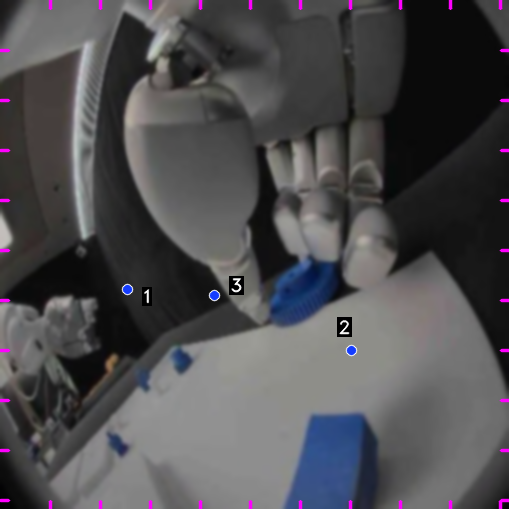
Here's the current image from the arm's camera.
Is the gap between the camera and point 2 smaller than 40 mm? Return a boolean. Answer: false
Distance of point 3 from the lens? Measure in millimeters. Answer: roughly 929 mm
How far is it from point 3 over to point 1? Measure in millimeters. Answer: roughly 1467 mm
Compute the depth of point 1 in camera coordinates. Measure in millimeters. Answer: roughly 1622 mm
